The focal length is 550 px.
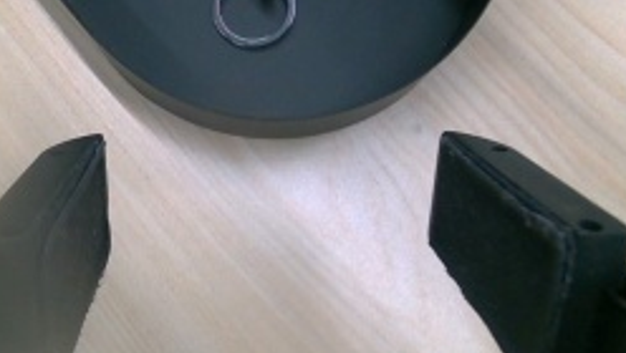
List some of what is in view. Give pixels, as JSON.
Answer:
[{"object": "key ring", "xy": [258, 1]}, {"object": "tray", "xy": [397, 89]}]

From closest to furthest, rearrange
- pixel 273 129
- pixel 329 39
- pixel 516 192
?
pixel 516 192, pixel 273 129, pixel 329 39

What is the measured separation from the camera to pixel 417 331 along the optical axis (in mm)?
189

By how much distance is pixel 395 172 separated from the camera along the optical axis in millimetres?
196

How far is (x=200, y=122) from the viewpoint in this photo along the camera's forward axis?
182mm

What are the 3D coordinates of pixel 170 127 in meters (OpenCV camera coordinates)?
(-0.050, -0.017, 0.188)

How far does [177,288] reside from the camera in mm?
181

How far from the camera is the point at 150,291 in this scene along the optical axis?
7.06 inches

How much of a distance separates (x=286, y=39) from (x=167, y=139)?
5.6 centimetres

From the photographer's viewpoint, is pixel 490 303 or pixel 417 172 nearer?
pixel 490 303

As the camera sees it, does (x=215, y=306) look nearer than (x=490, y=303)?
No

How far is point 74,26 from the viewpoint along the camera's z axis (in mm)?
189

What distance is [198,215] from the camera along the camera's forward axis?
0.185 metres

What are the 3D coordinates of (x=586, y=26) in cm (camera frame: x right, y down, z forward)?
(9.8, -5.5, 21.4)

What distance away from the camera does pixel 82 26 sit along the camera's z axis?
7.24 inches

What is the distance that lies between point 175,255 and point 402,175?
82 mm

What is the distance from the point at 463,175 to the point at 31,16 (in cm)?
16.9

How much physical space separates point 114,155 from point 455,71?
0.125 meters
